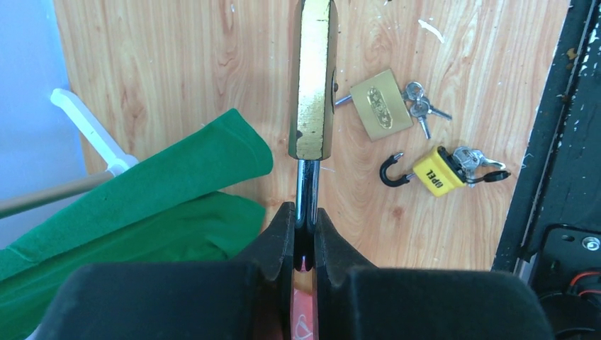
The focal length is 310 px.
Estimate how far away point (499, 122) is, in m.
0.311
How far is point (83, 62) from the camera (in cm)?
51.1
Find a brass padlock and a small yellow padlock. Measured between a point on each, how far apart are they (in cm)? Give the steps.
Brass padlock: at (376, 95), depth: about 33.4 cm
Small yellow padlock: at (445, 170), depth: about 31.8 cm
Offset across the image: about 10.6 cm
Depth offset = 33.4 - 31.8 = 1.6 cm
Straight-line distance = sqrt(offset across the image^2 + depth offset^2) = sqrt(10.6^2 + 1.6^2) = 10.7 cm
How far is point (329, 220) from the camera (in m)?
0.117
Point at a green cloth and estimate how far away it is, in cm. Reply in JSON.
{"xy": [149, 200], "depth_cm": 19.8}
